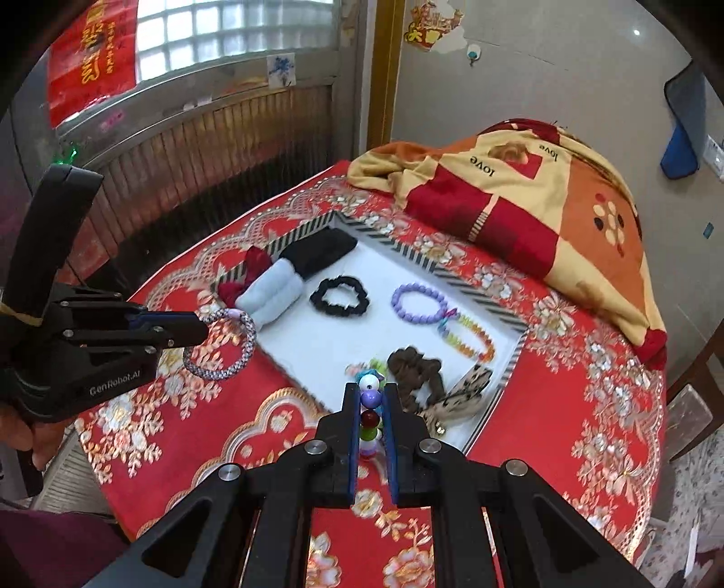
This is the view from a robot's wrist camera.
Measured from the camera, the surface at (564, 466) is 9.0 in away.
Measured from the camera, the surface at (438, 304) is 13.9 in away.
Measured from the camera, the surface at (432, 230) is 17.8 in away.
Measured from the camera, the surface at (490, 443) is 9.9 in away.
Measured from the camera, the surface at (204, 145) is 15.4 in away.
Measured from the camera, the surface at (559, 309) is 14.6 in away.
